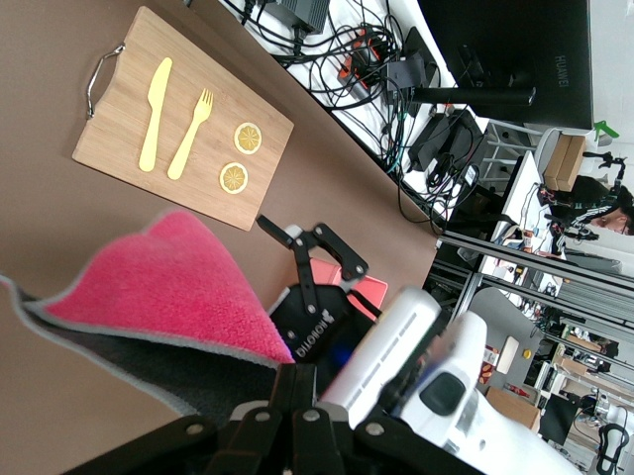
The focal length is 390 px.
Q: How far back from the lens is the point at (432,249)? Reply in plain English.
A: The depth is 147.5 cm.
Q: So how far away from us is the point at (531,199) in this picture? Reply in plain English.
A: Looks like 236.9 cm.
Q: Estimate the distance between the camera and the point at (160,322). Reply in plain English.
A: Its depth is about 18.7 cm.
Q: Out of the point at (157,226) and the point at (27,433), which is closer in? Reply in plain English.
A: Pretty sure it's the point at (157,226).
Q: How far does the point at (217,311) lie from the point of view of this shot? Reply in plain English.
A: Approximately 18.9 cm.
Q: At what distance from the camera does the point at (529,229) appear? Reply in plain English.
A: 245.1 cm or so.
